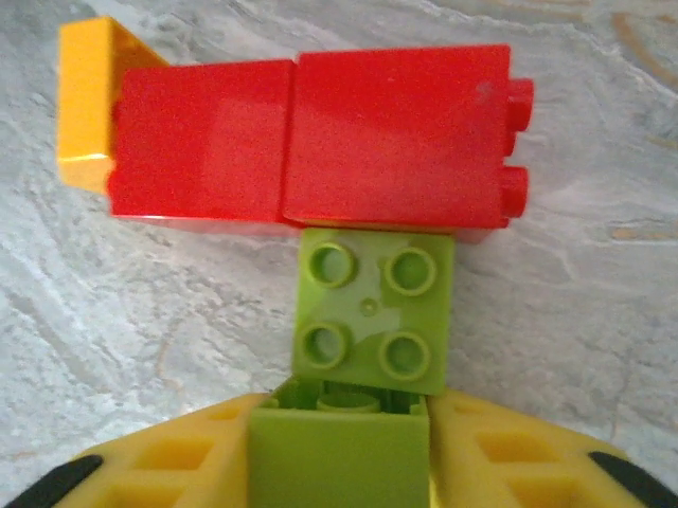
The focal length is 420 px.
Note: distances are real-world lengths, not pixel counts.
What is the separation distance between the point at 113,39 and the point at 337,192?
0.204 ft

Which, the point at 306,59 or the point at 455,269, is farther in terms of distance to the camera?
the point at 455,269

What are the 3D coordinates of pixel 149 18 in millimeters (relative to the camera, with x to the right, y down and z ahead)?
(-57, -71, 123)

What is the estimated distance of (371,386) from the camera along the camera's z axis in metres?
0.082

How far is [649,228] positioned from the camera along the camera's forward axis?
9.0 centimetres

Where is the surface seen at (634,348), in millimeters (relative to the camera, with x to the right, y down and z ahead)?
(64, 21, 89)

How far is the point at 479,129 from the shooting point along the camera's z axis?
0.228ft

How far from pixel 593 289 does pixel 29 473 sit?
6.47 inches

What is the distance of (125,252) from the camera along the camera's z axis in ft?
0.395

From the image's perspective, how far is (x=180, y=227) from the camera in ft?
0.344

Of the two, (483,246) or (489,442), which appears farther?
(483,246)

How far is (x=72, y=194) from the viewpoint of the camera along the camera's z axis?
12.6cm

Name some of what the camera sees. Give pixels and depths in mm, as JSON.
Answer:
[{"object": "red block", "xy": [307, 138], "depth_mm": 76}, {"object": "studded green lego", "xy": [371, 312], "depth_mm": 81}]

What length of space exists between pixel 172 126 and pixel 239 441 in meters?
0.062

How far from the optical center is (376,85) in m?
0.074

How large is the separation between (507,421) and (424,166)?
0.156 feet

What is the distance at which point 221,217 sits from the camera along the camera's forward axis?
3.17 inches

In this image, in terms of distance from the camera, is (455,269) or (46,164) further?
(46,164)
